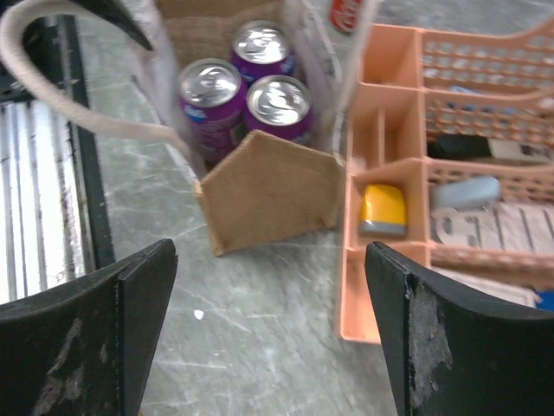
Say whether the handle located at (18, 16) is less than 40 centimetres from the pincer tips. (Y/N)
Y
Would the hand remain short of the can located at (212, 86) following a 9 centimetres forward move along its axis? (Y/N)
Y
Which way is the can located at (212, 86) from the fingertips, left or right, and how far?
left 6.1 centimetres
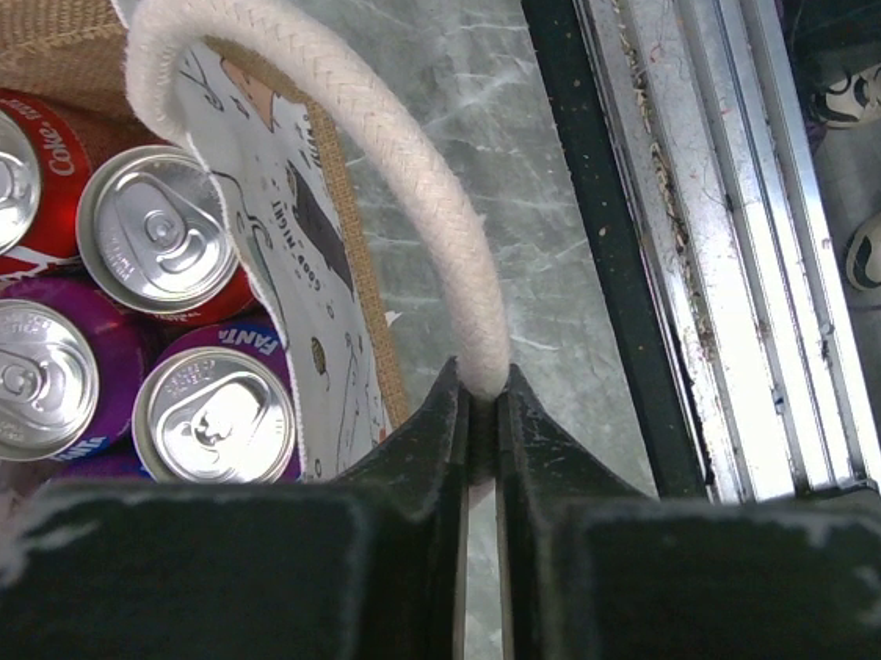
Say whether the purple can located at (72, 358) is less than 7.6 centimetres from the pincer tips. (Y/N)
N
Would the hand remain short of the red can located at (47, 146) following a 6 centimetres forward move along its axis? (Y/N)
Y
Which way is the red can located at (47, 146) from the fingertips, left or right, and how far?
left 14.6 centimetres
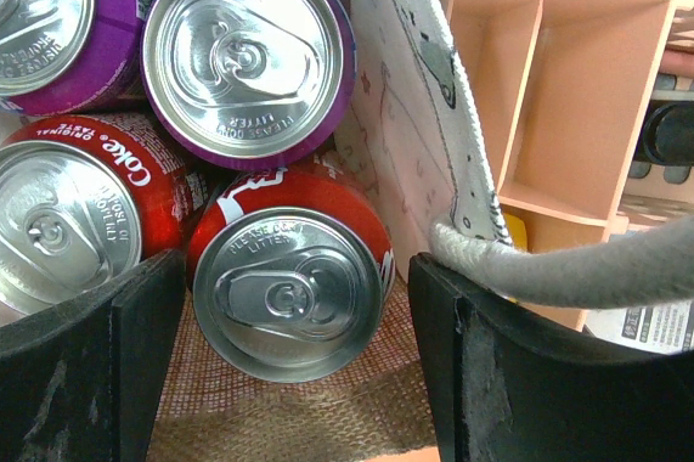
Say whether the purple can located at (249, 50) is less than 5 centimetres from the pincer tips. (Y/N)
N
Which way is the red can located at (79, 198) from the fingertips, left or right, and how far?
left 6.2 centimetres
